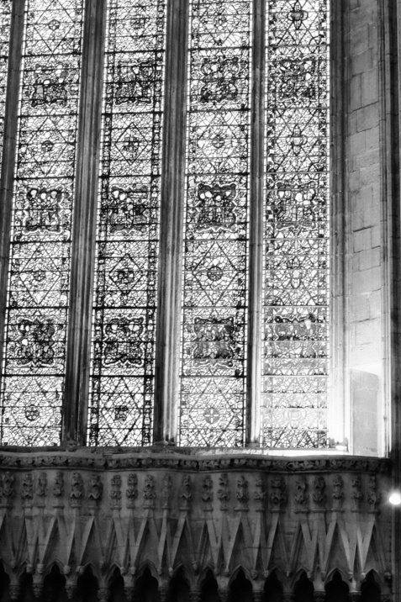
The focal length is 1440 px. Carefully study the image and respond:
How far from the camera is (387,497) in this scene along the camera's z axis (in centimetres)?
1906

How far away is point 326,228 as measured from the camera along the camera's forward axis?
21370mm

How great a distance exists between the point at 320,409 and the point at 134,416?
272 cm

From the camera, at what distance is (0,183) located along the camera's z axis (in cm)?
2245

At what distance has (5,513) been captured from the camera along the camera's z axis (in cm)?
1958

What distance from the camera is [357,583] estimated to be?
18.7 meters

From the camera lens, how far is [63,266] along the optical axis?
72.0 ft

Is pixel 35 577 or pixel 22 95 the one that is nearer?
pixel 35 577

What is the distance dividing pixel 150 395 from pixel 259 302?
82.9 inches

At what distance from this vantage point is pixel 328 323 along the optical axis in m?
21.0

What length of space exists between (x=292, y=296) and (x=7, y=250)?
4459 millimetres

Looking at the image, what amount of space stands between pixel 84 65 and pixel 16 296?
12.6 feet

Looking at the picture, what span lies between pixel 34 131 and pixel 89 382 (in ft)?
13.7

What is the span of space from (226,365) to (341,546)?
350 centimetres

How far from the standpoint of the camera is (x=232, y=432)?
2088 centimetres

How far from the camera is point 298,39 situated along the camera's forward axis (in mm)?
22294

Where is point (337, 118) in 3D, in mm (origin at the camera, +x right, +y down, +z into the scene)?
(2034, -2719, 21608)

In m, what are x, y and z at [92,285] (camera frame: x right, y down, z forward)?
(-1.64, -0.23, 21.75)

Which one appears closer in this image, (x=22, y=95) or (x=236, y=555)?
(x=236, y=555)

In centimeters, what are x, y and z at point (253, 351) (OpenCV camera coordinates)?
(77, 74, 2109)
